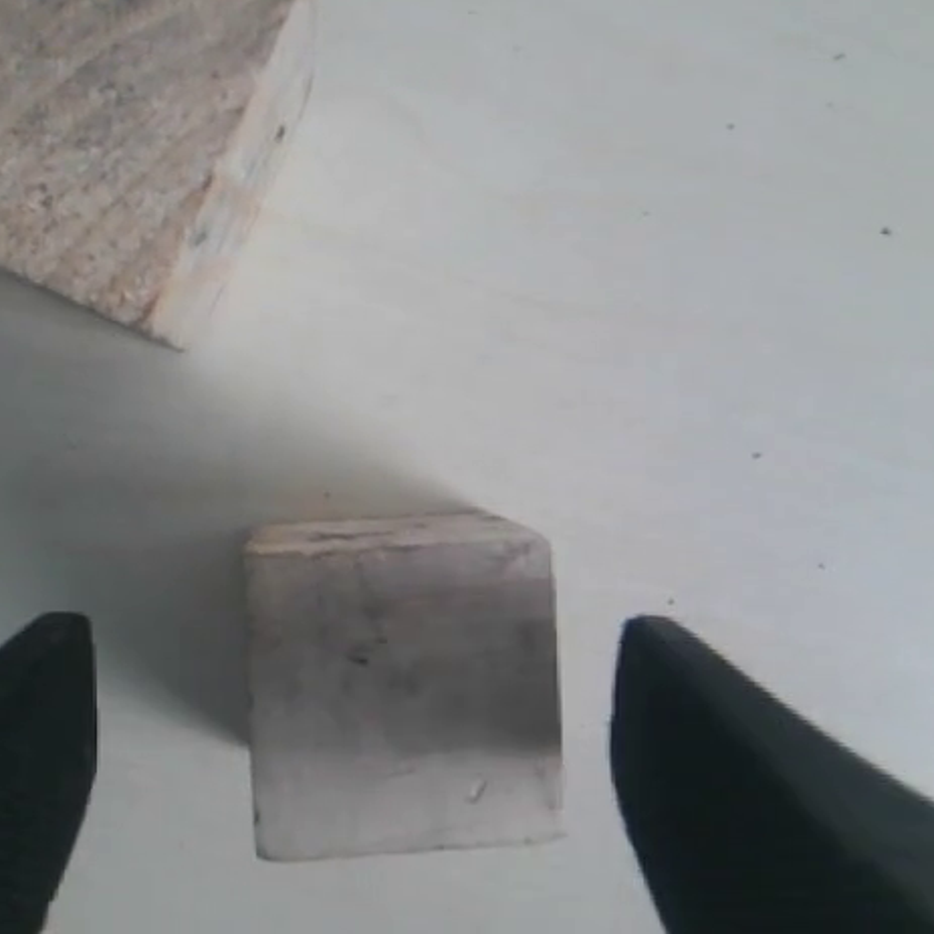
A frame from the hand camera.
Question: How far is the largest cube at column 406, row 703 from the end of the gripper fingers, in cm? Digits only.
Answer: 1

